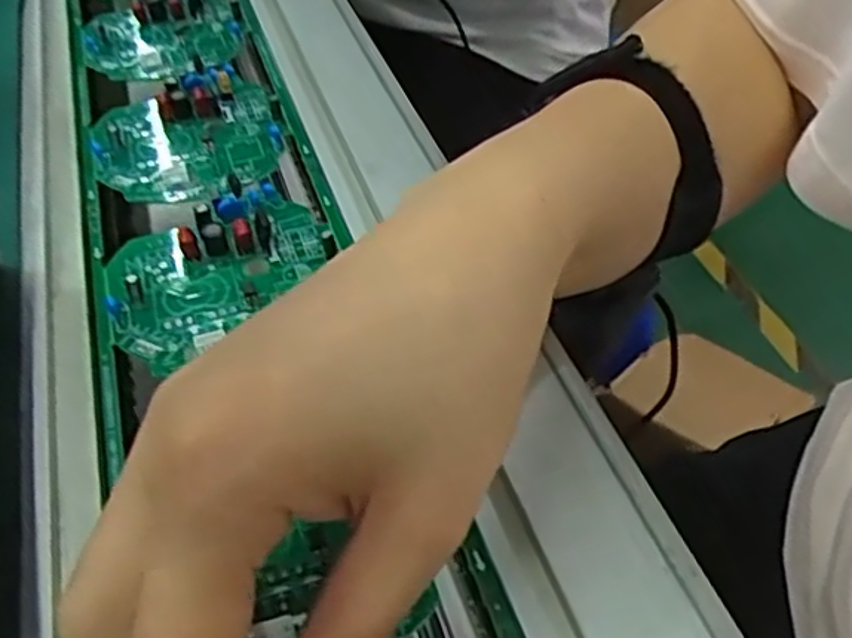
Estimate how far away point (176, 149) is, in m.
0.362
